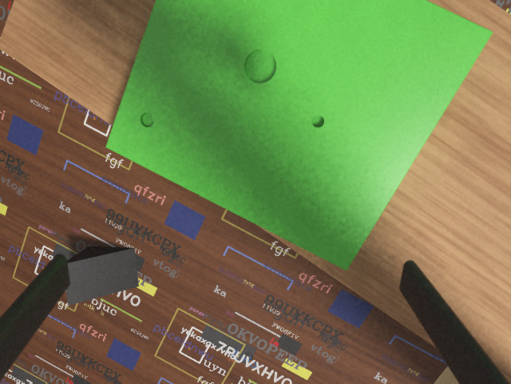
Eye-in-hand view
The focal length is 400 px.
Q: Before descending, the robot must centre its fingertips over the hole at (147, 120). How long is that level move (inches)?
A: 4.5
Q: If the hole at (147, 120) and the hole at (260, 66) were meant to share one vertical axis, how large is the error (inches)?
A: 3.7
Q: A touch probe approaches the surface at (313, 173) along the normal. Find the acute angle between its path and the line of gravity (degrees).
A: 0
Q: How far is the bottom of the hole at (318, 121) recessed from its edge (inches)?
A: 0.3
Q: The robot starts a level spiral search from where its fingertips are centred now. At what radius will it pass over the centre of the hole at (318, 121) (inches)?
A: 1.4
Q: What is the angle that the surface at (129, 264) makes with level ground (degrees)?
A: 41
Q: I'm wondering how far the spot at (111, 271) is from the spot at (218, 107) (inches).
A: 7.6
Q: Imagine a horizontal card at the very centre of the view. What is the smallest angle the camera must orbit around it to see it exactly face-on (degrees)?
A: 18
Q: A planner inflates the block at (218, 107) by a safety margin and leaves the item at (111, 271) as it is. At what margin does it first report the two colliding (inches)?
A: 3.7
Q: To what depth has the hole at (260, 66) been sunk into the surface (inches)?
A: 0.2
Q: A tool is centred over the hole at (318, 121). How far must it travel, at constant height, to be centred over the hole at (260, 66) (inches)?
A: 2.2
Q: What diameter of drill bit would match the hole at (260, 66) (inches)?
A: 0.9
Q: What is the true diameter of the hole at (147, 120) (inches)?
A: 0.4
